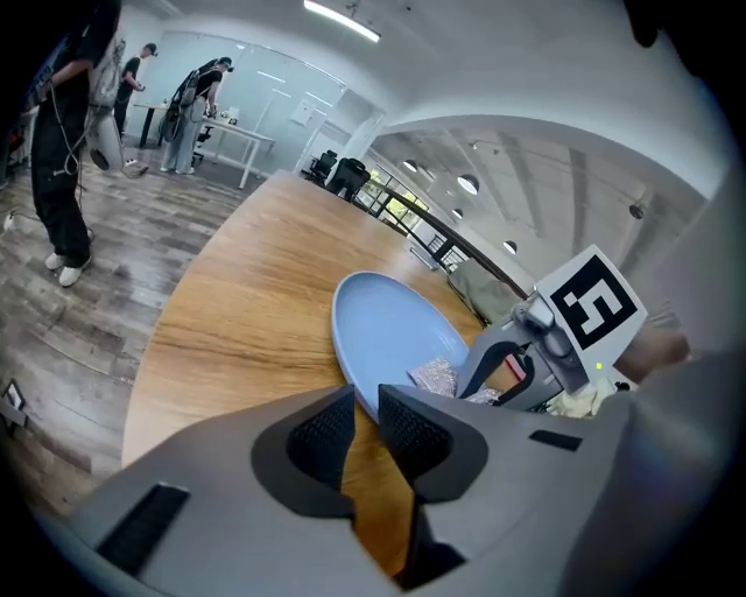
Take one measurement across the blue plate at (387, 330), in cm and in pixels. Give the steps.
Physical span: about 13.0 cm
Opposite edges: (349, 276), (410, 369)
Span in the image = sqrt((410 - 349)^2 + (369 - 276)^2) = 111 px
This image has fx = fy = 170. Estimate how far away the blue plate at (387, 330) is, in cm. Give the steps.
Distance from the camera = focal length * physical span / span in the image = 170 * 13.0 / 111 = 19.9 cm
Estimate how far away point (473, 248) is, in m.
0.947
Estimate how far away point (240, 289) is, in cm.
14.2
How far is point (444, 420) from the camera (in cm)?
6.2
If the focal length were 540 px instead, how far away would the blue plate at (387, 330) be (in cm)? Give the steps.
Distance from the camera = focal length * physical span / span in the image = 540 * 13.0 / 111 = 63.2 cm
